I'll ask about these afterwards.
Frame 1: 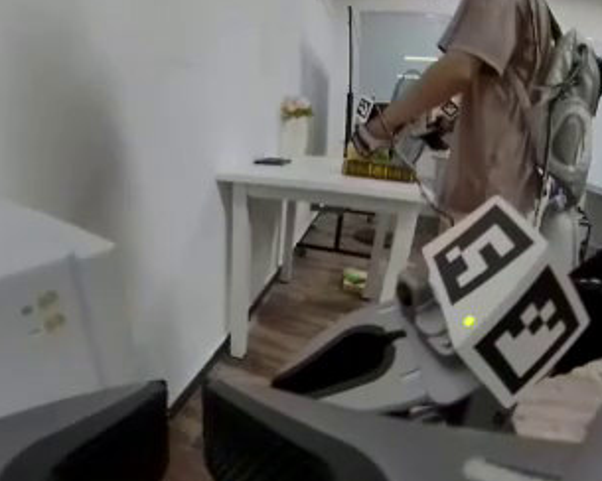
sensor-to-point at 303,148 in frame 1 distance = 1.56 m
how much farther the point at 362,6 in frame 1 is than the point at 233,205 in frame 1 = 2.23 m
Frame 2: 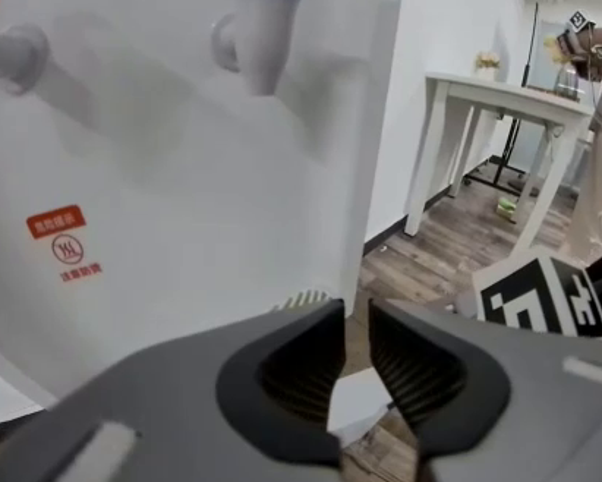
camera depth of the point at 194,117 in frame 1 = 0.70 m
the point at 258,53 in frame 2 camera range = 0.06 m
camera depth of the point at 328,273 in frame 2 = 0.21 m
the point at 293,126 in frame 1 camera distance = 1.49 m
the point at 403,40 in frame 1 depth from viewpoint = 3.22 m
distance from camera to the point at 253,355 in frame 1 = 1.18 m
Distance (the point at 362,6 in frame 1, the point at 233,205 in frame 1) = 3.59 m
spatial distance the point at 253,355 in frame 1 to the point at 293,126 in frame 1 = 1.10 m
